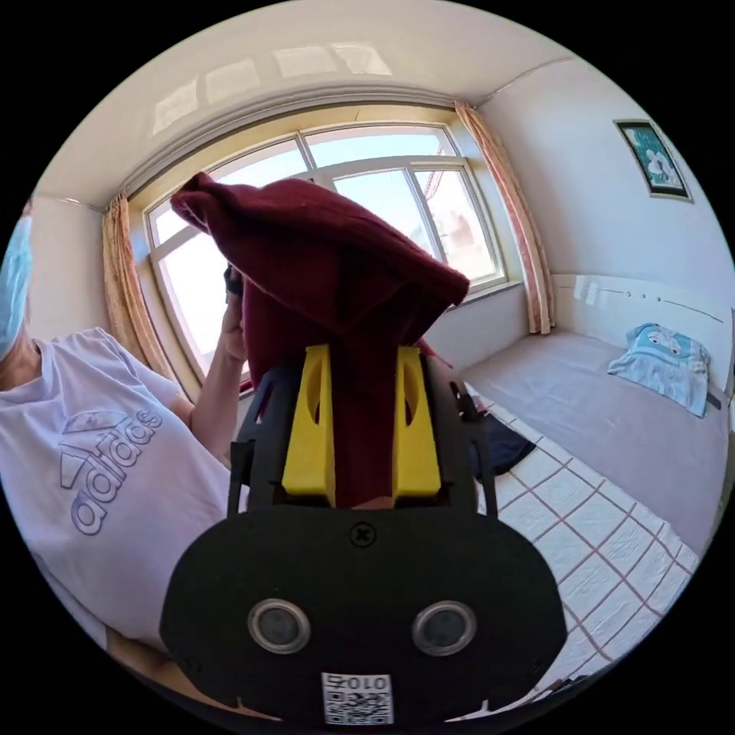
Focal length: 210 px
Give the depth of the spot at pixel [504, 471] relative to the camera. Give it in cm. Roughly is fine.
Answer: 71 cm, roughly.
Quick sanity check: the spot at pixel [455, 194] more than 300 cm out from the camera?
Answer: no
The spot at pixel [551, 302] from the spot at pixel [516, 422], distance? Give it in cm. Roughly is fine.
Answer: Just about 131 cm.
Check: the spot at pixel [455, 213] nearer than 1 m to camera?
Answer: no
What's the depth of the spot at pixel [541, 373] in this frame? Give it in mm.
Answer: It's roughly 1130 mm from the lens.
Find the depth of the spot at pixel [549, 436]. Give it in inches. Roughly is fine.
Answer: The camera is 29 in from the spot at pixel [549, 436].
